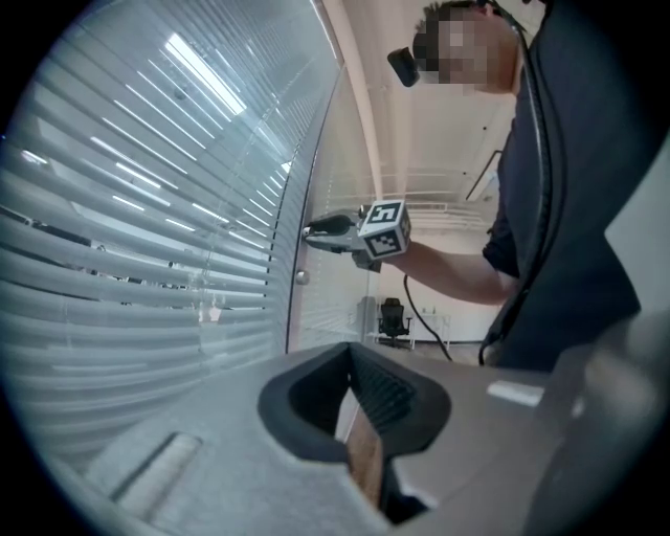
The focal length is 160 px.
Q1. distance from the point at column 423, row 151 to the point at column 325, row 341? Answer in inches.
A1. approximately 130.1in

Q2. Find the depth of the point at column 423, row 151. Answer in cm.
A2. approximately 226.6cm

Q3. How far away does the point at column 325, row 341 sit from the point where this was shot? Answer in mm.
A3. approximately 482mm

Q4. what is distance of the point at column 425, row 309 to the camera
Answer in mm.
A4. approximately 3204mm

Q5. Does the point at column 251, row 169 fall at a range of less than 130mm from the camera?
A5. nope

